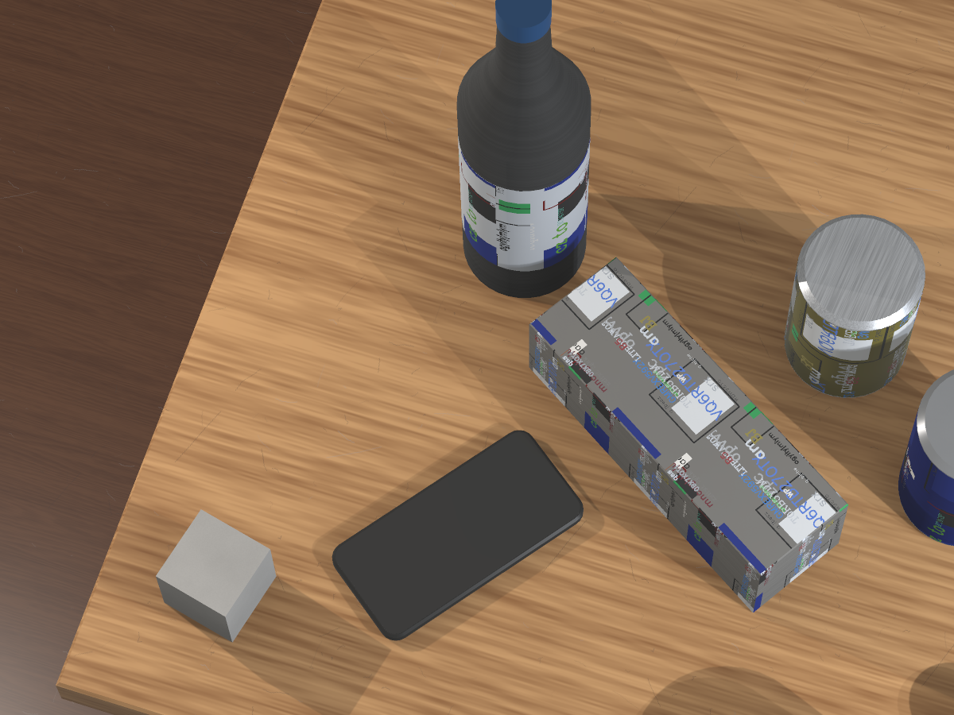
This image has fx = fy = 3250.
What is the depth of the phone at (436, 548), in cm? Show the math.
Actual size ≈ 14.2 cm
Edge pixels: (358, 600), (556, 469)
Size in the image = √((556 − 358)² + (600 − 469)²) = 237 px
Depth = focal length × actual size ÷ size in the image = 3250 × 14.2 ÷ 237 = 194.7 cm
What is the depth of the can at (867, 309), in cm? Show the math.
Actual size ≈ 7.2 cm
Edge pixels: (793, 289), (913, 322)
Size in the image = √((913 − 793)² + (322 − 289)²) = 124 px
Depth = focal length × actual size ÷ size in the image = 3250 × 7.2 ÷ 124 = 188.7 cm
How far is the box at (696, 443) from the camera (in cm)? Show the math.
Actual size ≈ 21.3 cm
Edge pixels: (562, 297), (808, 566)
Size in the image = √((808 − 562)² + (566 − 297)²) = 365 px
Depth = focal length × actual size ÷ size in the image = 3250 × 21.3 ÷ 365 = 189.7 cm
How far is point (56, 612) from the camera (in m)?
2.569
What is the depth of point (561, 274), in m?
1.977
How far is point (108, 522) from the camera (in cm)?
259.8
